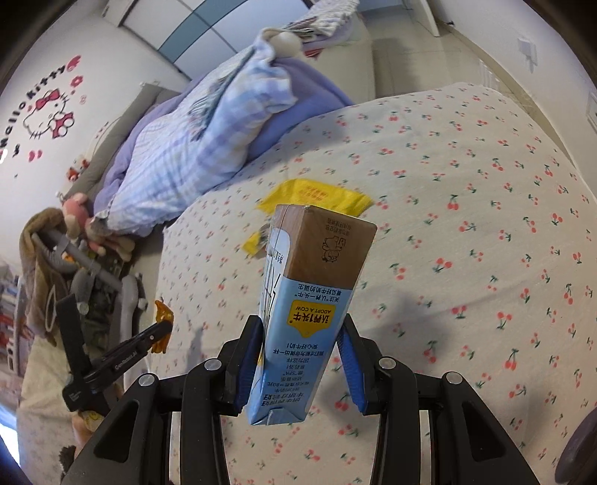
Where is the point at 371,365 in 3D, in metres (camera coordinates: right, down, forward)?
(0.026, 0.038, 0.076)

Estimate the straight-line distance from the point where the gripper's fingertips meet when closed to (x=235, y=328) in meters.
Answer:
0.167

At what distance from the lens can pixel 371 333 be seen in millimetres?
188

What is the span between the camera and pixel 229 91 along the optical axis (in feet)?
0.855

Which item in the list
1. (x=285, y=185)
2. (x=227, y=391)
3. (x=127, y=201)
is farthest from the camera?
(x=127, y=201)

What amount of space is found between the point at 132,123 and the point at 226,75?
6.268 feet

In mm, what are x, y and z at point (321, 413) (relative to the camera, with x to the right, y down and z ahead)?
(19, 138, 178)

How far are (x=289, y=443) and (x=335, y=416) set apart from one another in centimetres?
6.0

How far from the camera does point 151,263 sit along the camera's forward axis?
1.270 meters

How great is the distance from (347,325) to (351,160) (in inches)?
9.24

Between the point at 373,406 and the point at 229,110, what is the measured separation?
1.180 ft

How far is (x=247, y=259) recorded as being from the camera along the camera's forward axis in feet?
0.986

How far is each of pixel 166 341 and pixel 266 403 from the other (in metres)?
0.224

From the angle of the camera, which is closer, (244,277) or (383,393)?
(383,393)

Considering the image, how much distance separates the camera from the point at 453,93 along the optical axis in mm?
220

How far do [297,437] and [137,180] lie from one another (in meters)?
0.906

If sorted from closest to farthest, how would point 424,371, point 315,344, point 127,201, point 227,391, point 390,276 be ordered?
point 227,391 → point 315,344 → point 424,371 → point 390,276 → point 127,201

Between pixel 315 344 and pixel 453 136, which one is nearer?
pixel 315 344

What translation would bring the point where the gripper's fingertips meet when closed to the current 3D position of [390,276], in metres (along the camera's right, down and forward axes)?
(0.081, -0.024, 0.069)

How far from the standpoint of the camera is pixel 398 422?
4.8 cm

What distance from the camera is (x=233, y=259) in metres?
0.316

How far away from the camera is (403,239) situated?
0.668 ft

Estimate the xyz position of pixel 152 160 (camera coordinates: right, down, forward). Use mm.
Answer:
(-461, -317, 553)

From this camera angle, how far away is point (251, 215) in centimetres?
33.1

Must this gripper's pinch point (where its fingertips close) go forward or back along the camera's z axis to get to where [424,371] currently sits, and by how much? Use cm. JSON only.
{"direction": "forward", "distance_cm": 2.3}

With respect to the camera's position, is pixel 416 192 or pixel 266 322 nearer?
pixel 266 322

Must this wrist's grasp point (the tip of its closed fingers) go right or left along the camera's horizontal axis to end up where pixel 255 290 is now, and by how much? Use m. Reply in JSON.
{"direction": "left", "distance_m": 0.056}
